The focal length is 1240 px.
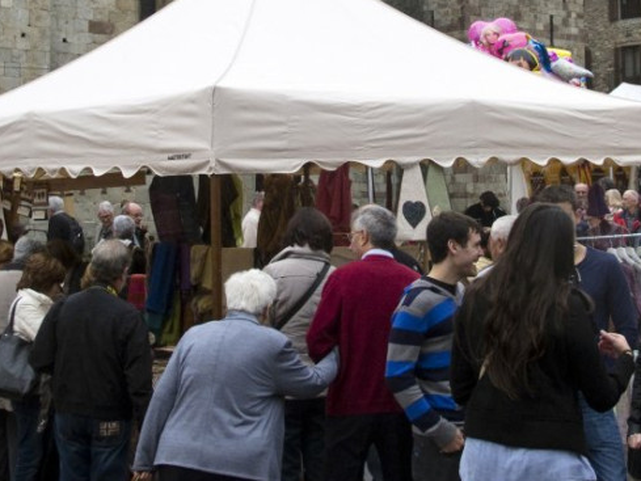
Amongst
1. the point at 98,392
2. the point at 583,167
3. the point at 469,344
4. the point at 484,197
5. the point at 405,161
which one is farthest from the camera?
the point at 484,197

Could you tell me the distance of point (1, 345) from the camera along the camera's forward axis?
7.05m

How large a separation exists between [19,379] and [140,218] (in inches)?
272

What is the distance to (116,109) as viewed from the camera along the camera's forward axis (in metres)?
7.11

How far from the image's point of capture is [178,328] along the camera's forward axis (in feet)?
27.6

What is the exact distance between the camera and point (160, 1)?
21.3 metres

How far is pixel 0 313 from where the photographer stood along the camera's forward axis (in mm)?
7562

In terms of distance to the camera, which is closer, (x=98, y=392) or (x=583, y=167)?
(x=98, y=392)

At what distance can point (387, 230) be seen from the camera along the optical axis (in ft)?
18.6

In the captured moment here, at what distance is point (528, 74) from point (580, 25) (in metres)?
20.2

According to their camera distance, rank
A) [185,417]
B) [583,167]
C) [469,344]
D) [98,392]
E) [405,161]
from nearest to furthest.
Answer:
[469,344] < [185,417] < [98,392] < [405,161] < [583,167]

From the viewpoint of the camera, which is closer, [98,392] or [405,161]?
[98,392]

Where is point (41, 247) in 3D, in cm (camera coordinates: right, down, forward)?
(-172, 4, 771)

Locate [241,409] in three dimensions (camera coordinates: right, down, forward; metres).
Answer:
(-0.31, 0.67, 4.92)

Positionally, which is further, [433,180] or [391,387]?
[433,180]

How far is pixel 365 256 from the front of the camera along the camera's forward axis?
5641mm

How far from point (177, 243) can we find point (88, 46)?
1261 cm

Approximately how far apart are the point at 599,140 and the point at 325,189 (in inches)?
84.2

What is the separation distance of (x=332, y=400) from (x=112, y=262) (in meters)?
1.33

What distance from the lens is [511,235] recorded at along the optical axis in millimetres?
3790

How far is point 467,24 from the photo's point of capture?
24.9m

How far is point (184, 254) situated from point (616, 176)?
1079 centimetres

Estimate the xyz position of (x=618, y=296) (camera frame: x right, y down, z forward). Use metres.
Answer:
(1.36, 0.26, 5.60)
